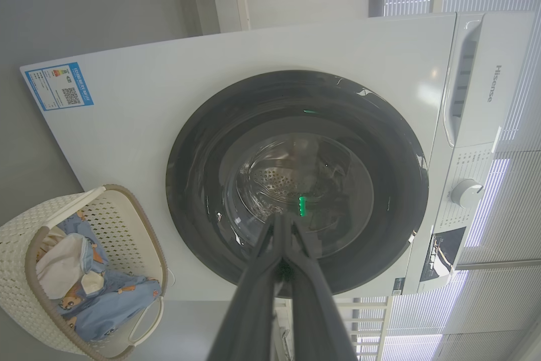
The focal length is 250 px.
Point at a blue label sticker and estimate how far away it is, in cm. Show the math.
Location: (56, 81)
Endpoints: (55, 65), (62, 108)
Span in pixels = √((62 - 55)² + (108 - 65)²) = 44 px
Physical span ≈ 7.0 cm
Distance from the camera = focal length · physical span / span in pixels = 250 · 7.0 / 44 = 39.8 cm
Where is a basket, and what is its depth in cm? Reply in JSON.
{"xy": [139, 251], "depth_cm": 56.2}
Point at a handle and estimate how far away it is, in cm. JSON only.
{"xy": [137, 342], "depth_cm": 46.6}
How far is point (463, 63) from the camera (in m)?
0.375
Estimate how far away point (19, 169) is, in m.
0.410
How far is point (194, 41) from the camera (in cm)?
36.7
